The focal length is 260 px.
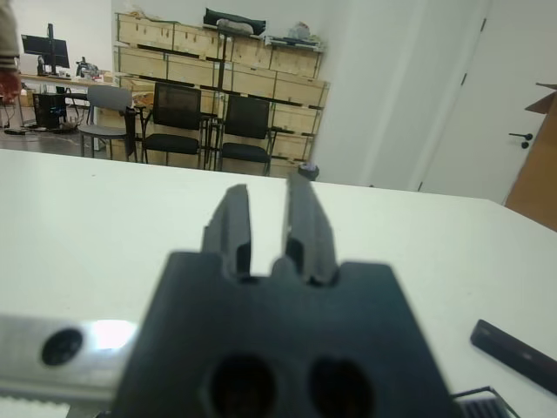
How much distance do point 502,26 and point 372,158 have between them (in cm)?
137.1

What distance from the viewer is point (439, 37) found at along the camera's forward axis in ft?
7.048

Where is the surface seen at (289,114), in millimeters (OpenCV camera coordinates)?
(258, -937, 2508)

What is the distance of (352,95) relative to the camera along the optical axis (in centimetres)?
237.4

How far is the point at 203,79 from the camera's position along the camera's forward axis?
242.2 centimetres

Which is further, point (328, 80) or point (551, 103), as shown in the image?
point (328, 80)

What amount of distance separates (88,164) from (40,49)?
2.756 m

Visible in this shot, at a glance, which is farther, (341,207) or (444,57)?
(444,57)

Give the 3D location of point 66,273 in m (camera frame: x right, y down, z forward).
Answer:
(-0.195, 0.062, 0.254)

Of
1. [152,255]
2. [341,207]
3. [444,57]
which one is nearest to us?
[152,255]

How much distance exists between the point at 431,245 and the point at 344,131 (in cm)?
227.1

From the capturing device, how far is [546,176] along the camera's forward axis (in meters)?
1.285

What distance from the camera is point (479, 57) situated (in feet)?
6.888

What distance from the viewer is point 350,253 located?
374 millimetres

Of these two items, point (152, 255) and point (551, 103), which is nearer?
point (152, 255)

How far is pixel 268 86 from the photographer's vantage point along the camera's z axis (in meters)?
2.412

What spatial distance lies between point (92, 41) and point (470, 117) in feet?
11.975

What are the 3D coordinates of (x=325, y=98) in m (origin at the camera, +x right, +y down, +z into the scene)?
(0.606, -1.074, 2.471)

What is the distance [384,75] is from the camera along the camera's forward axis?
2293 mm

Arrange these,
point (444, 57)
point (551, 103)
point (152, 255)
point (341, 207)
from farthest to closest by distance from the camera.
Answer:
point (444, 57), point (551, 103), point (341, 207), point (152, 255)

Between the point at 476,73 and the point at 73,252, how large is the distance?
295.7 centimetres

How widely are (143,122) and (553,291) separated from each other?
94.32 inches

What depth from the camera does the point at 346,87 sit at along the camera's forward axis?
2.355 meters
